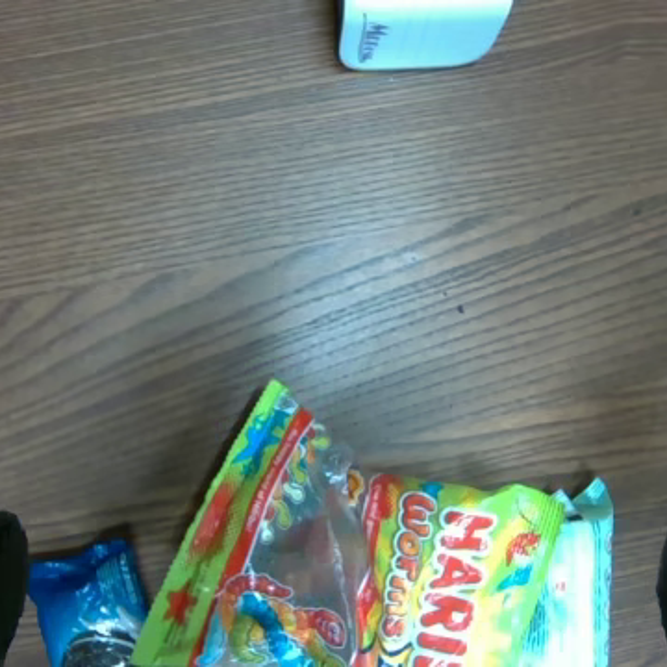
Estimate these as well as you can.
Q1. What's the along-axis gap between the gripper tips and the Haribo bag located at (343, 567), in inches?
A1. 6.3 in

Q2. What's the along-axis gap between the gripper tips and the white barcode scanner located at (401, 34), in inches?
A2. 11.3 in

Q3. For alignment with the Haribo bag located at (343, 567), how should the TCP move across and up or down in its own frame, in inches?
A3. right by 0.2 in and down by 7.0 in

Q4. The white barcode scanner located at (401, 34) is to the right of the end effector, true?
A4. yes

